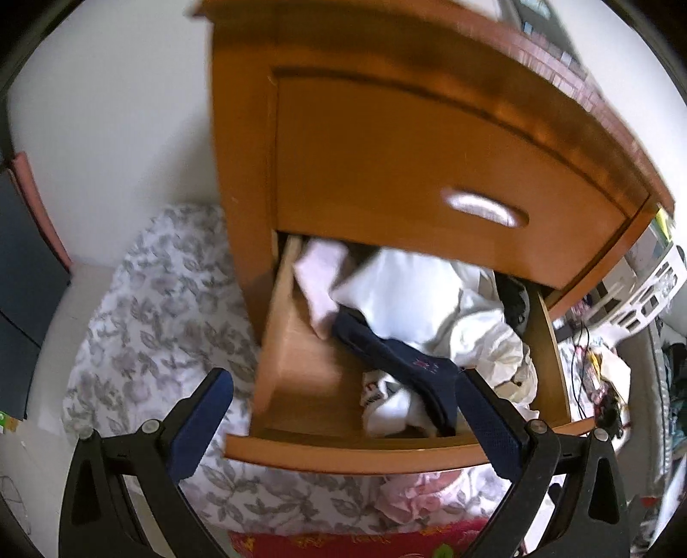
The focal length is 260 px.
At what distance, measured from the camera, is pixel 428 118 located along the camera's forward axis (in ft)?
0.474

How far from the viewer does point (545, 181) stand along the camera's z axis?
16.2cm

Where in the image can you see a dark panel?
(22, 266)

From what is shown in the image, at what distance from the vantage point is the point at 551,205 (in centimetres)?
17.9

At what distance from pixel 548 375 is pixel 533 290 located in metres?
0.129

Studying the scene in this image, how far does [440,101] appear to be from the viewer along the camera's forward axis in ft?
0.434

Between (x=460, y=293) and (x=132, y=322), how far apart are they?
1.986 feet

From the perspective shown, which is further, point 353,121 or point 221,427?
point 221,427

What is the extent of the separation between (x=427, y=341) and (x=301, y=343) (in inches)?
5.58

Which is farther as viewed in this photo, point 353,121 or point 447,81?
point 353,121

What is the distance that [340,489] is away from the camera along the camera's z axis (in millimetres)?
335

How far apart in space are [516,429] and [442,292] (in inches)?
8.82

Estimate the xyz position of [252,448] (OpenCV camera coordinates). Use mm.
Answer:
(-57, 97, 139)

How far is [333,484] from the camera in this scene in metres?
0.339

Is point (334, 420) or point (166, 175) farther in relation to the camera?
point (166, 175)

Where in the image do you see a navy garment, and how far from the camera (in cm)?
(404, 369), 21.4 cm

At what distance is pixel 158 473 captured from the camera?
44 mm

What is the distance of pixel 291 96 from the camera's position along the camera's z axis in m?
0.138

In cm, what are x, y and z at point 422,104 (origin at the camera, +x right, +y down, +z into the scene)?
(5.3, -12.8, 13.7)
